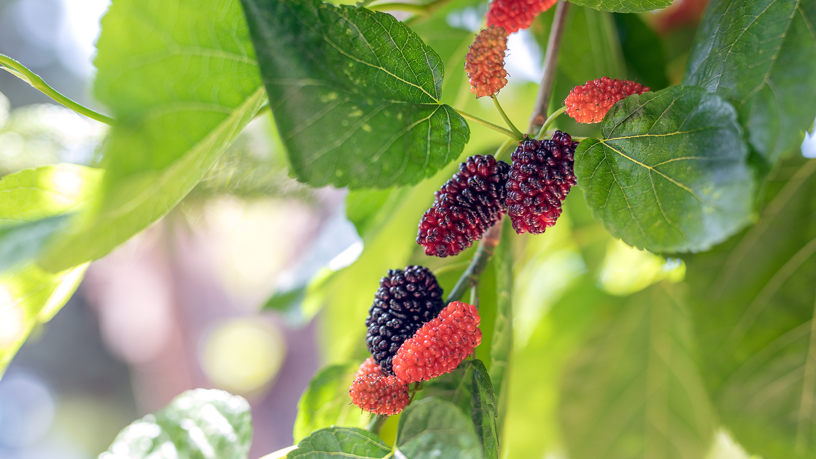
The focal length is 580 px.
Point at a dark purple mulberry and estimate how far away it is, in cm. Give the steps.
Pixel: (400, 311)
Edge pixels: (374, 360), (425, 268)
Apparent span = sqrt((425 - 374)^2 + (360 - 268)^2) = 105 px
Actual span ≈ 2.5 cm
Depth = focal length * actual span / apparent span = 580 * 2.5 / 105 = 13.8 cm
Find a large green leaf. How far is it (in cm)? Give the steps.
Pixel: (668, 171)
Edge pixels: (575, 163), (750, 177)
Apparent span = sqrt((750 - 575)^2 + (177 - 163)^2) = 176 px
Actual span ≈ 3.4 cm
Depth = focal length * actual span / apparent span = 580 * 3.4 / 176 = 11.2 cm
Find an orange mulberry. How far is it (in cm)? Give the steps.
Pixel: (599, 98)
Edge pixels: (566, 109), (647, 86)
Apparent span = sqrt((647 - 566)^2 + (109 - 86)^2) = 84 px
Actual span ≈ 1.9 cm
Depth = focal length * actual span / apparent span = 580 * 1.9 / 84 = 13.1 cm
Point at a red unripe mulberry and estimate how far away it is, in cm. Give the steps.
Pixel: (464, 207)
Edge pixels: (428, 254), (500, 161)
Apparent span = sqrt((500 - 428)^2 + (254 - 161)^2) = 118 px
Actual span ≈ 2.7 cm
Depth = focal length * actual span / apparent span = 580 * 2.7 / 118 = 13.3 cm
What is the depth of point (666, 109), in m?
0.114
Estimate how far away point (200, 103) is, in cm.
13.6
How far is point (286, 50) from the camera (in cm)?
11.0
